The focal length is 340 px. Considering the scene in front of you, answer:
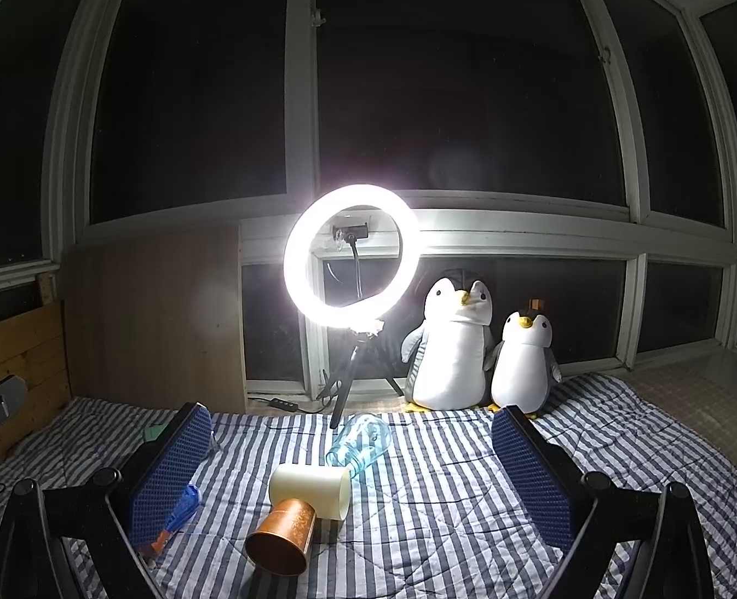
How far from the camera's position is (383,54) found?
2.202ft

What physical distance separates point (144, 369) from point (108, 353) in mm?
126

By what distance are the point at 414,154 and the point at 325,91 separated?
262 mm

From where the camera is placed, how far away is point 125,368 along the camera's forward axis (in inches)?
25.50

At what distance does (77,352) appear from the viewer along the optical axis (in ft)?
2.118

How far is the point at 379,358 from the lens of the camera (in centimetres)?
81.0

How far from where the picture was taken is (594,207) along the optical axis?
741 mm

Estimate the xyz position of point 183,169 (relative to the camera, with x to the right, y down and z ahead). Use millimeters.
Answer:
(-437, -316, 679)

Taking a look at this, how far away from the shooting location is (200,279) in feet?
2.158

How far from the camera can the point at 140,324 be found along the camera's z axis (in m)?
0.652

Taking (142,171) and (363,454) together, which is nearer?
(363,454)

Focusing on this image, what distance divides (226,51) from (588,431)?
3.819ft

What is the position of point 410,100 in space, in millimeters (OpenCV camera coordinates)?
(104, -470, 697)

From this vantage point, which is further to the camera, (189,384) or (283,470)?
(189,384)

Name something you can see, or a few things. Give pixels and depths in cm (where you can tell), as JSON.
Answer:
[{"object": "cream cup", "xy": [311, 489], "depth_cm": 37.5}, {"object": "tripod", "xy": [351, 374], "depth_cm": 67.0}, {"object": "clear blue glass bottle", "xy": [361, 445]}]

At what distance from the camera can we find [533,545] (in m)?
0.302

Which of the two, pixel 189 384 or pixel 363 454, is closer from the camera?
pixel 363 454

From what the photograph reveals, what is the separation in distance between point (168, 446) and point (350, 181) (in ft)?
2.354
